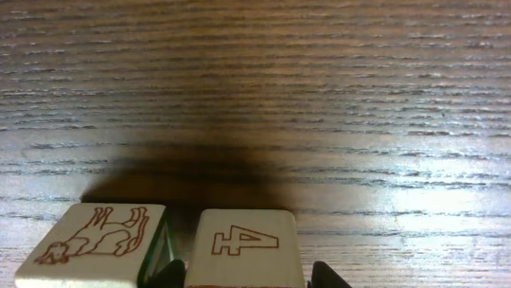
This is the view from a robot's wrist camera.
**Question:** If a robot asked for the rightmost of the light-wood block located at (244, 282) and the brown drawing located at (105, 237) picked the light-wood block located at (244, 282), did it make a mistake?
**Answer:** no

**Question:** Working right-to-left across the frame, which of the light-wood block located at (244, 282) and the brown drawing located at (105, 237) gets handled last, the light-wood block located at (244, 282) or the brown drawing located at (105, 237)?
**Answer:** the brown drawing

